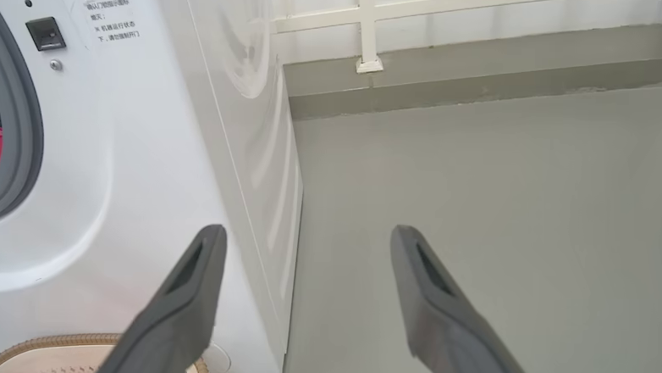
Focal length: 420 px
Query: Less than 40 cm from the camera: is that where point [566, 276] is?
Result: no
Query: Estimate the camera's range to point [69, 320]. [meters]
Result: About 0.453 m from the camera.
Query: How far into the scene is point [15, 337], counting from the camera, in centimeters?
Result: Approximately 47.9 cm.
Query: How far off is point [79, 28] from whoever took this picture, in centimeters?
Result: About 26.7 cm from the camera.
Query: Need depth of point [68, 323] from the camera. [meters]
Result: Maybe 0.457 m.
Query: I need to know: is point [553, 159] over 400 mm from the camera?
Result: yes
